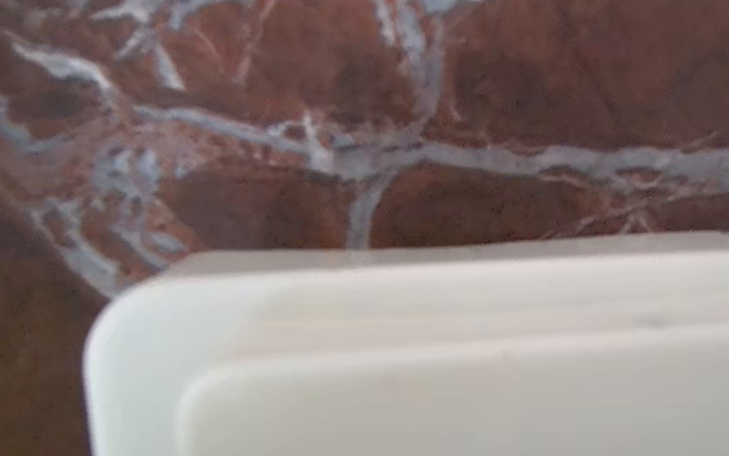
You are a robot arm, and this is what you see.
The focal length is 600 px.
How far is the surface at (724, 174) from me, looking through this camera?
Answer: 8.7 cm.
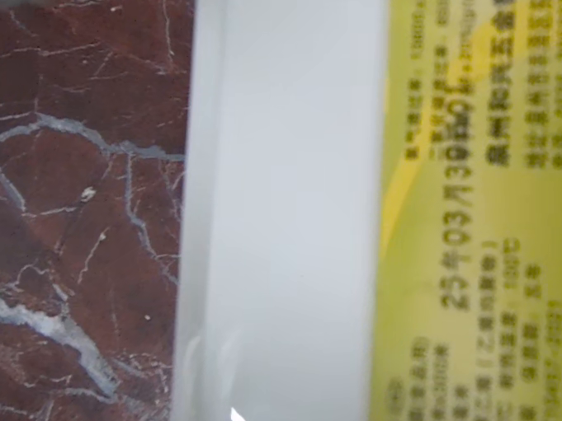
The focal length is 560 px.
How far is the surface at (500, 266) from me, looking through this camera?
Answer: 5.9 cm.
